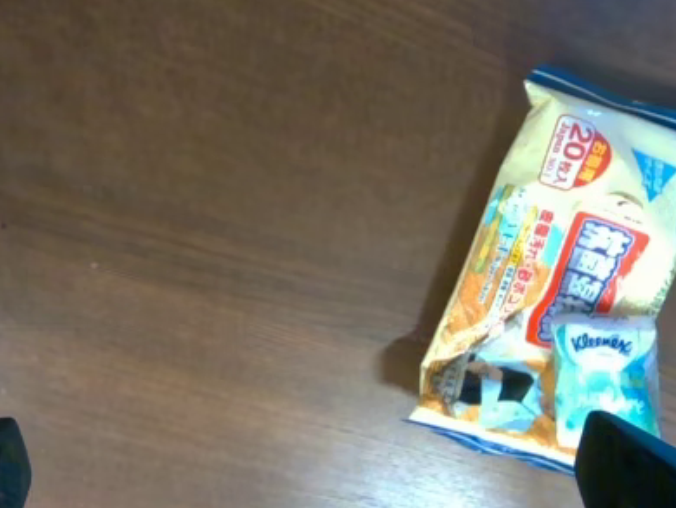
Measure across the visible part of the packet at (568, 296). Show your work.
Real span ≈ 22.4 cm
Opposite edges: (510, 455), (640, 102)
Span in the image = √((640 − 510)² + (455 − 102)²) = 376 px
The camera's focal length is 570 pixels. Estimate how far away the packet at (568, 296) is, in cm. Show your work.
Distance = focal length × real span / span in the image = 570 × 22.4 / 376 = 34.0 cm
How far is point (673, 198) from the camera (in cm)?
31.7
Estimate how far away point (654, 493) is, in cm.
7.4
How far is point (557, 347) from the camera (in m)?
0.33
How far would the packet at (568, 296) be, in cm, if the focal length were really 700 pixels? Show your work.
Distance = focal length × real span / span in the image = 700 × 22.4 / 376 = 41.7 cm
